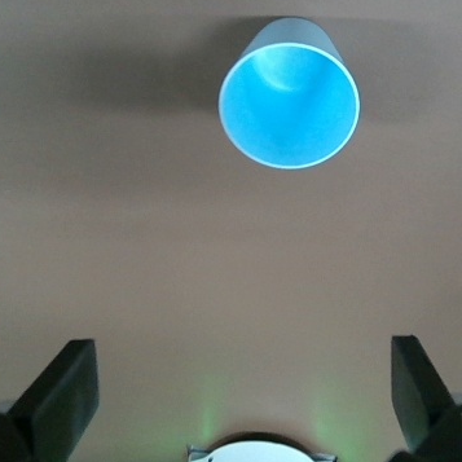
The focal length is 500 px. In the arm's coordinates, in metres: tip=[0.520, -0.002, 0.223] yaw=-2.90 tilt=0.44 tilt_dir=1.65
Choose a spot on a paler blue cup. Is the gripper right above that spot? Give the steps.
Paler blue cup: at (289, 100)
Spot straight below the gripper: (283, 79)
Offset right in the picture ≈ 0.005 m
Offset up in the picture ≈ -0.014 m
Picture right, in the arm's axes = (cos(yaw), sin(yaw)) = (cos(-2.90), sin(-2.90)) = (-0.971, -0.239)
Picture up, in the arm's axes = (-sin(yaw), cos(yaw)) = (0.239, -0.971)
Move = offset right × picture right + offset up × picture up = 0.005 × (-0.971, -0.239) + (-0.014) × (0.239, -0.971) = (-0.008, 0.012) m
New position = tip + move = (0.520, -0.002) + (-0.008, 0.012) = (0.512, 0.010) m
Distance to move = √((-0.008)² + 0.012²) = 0.014 m
Lined up (within 0.02 m)? 0.014 < 0.02, so yes
